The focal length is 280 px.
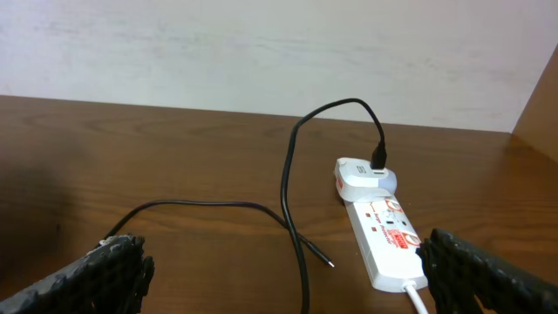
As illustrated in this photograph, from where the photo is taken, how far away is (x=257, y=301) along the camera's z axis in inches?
9.81

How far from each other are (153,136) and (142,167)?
3.71 inches

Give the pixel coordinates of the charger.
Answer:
(286, 174)

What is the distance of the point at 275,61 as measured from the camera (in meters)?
0.550

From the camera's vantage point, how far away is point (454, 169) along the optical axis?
46.4 centimetres

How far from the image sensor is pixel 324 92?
1.919 ft

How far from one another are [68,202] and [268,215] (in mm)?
238

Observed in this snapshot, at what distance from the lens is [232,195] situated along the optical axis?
0.368 meters

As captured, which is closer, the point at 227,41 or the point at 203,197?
the point at 203,197

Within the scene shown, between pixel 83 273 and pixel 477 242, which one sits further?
pixel 477 242

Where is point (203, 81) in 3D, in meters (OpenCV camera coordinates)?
(-0.146, -0.148, 0.567)

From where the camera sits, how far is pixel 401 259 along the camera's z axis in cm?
26.9

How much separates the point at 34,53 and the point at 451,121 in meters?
0.871

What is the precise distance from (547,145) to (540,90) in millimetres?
116

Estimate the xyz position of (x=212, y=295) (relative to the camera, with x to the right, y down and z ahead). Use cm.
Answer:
(-5.7, 12.5, 25.1)

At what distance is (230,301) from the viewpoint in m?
0.247

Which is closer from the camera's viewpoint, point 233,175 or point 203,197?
point 203,197

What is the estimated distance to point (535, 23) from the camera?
0.526 m
